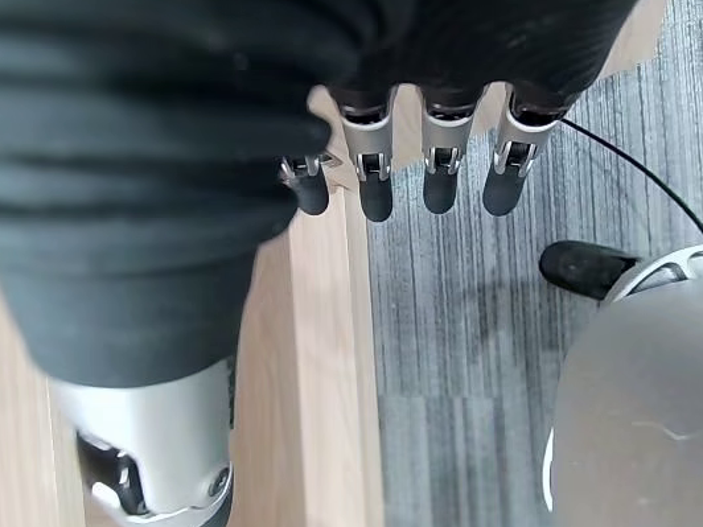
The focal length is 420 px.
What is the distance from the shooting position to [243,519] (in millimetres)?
678

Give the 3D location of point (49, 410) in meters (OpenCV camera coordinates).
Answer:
(-0.243, 0.118, 0.331)

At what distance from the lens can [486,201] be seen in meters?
0.182

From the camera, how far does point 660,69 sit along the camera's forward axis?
537mm

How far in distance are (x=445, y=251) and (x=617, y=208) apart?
0.228 meters

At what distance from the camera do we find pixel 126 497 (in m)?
0.068

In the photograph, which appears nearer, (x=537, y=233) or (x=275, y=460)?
(x=537, y=233)

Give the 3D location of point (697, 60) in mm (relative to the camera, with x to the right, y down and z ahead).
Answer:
(421, -247, 521)

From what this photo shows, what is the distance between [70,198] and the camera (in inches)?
1.84

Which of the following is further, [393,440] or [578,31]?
[393,440]

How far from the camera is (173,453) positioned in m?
0.068

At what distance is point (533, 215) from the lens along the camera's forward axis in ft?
1.933

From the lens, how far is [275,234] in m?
0.068

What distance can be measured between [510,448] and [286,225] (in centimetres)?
62.0

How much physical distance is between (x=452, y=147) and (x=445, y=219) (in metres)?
0.500

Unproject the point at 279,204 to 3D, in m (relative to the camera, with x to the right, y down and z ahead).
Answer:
(-0.011, -0.009, 0.065)

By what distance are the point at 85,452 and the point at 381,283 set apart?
0.630 m

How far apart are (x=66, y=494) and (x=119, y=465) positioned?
349mm

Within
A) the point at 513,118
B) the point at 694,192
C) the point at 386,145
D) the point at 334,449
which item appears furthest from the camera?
the point at 334,449

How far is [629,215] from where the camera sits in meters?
0.537

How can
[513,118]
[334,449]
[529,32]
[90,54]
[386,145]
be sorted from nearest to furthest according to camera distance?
[90,54] → [529,32] → [513,118] → [386,145] → [334,449]

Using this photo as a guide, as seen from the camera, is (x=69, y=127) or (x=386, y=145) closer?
(x=69, y=127)
